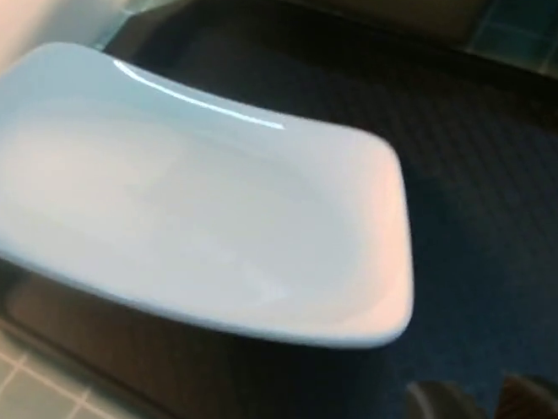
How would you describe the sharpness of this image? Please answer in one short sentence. The image is somewhat soft and blurry.
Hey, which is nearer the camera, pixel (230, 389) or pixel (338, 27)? Pixel (230, 389).
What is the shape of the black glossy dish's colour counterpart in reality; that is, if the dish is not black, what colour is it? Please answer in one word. White.
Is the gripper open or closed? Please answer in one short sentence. The blurred tips at the lower right edge appear close together, but it is not clear whether the gripper is fully closed.
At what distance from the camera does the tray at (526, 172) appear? 480 millimeters.
